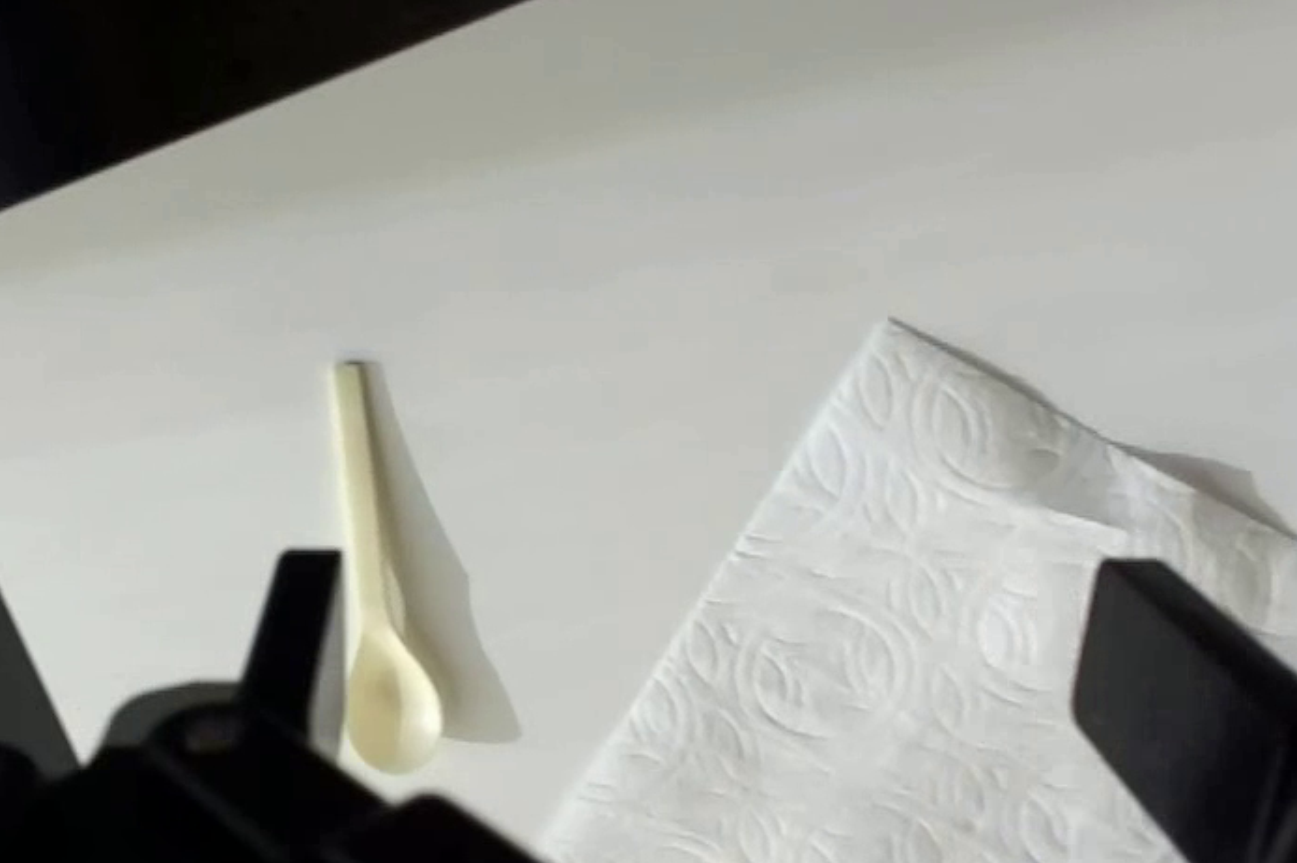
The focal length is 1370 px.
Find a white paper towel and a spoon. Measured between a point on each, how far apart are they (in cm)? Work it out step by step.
White paper towel: at (841, 761), depth ≈ 46.3 cm
Spoon: at (393, 695), depth ≈ 48.1 cm
Gap in the image plane ≈ 15.3 cm
Depth gap = 48.1 − 46.3 = 1.8 cm
Total distance = √(gap in the image plane² + depth gap²) = √(15.3² + 1.8²) = 15.4 cm
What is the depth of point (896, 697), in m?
0.454
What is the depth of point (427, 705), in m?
0.478
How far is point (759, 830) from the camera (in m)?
0.475
